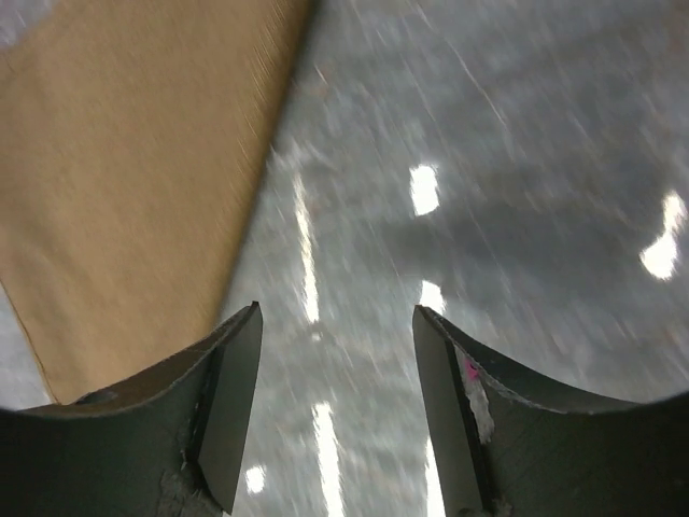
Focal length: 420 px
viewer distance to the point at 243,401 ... 120 millimetres
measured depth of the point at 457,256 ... 154 millimetres
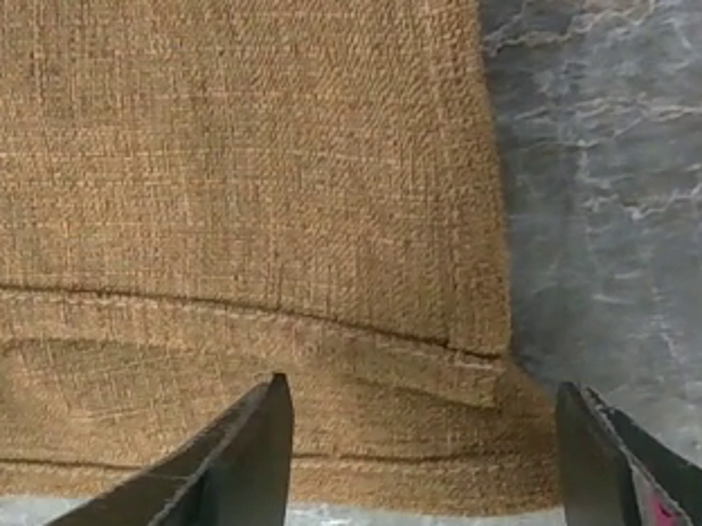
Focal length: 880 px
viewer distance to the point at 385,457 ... 162 millimetres
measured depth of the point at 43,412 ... 188 millimetres
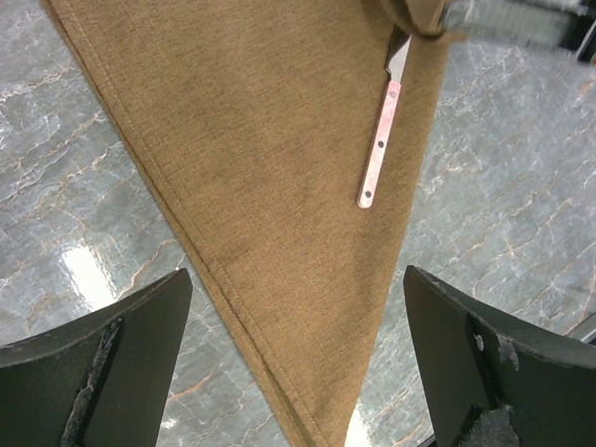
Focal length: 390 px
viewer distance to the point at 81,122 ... 266 millimetres
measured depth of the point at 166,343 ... 123 millimetres
